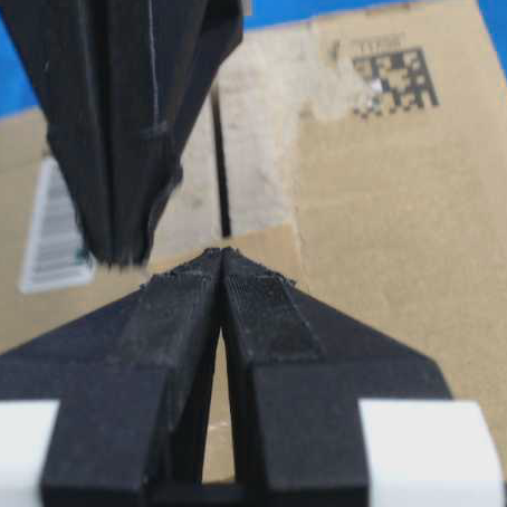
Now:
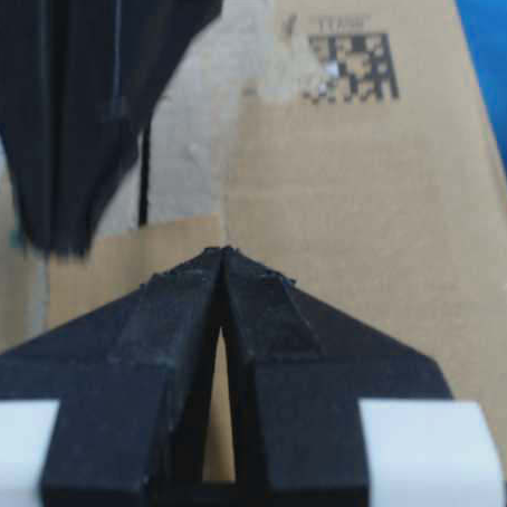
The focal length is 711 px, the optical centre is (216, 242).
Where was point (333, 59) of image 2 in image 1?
[376, 77]
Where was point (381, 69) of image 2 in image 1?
[419, 81]
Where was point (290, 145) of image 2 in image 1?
[347, 158]
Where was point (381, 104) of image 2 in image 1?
[423, 112]
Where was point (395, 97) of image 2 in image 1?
[435, 105]
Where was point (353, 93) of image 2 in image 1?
[397, 105]
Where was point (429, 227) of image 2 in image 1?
[476, 216]
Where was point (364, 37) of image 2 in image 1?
[401, 54]
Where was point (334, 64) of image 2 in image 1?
[377, 81]
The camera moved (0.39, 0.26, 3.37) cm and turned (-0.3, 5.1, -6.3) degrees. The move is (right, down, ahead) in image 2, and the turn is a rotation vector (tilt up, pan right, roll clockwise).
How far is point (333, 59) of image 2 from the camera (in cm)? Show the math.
Match in image 1: (376, 77)
Lens distortion: small
Without the rotation = (376, 77) rotated by (0.3, -5.1, 6.3) degrees = (328, 91)
Disparity in y = 91 - 59 = 32 px
Pixels from centre = 91 - 242 = -151 px
Depth = (focal length * move down - pixels from centre * move ahead) / disparity = (711 * 0.26 - (-151) * 3.37) / 32 = (184.86 - (-508.87)) / 32 = 693.73 / 32 = 21.7 cm
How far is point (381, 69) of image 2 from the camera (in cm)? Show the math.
Match in image 1: (419, 81)
Lens distortion: small
Without the rotation = (419, 81) rotated by (0.3, -5.1, 6.3) degrees = (369, 100)
Disparity in y = 100 - 69 = 31 px
Pixels from centre = 100 - 242 = -142 px
Depth = (focal length * move down - pixels from centre * move ahead) / disparity = (711 * 0.26 - (-142) * 3.37) / 31 = (184.86 - (-478.54)) / 31 = 663.4 / 31 = 21.4 cm
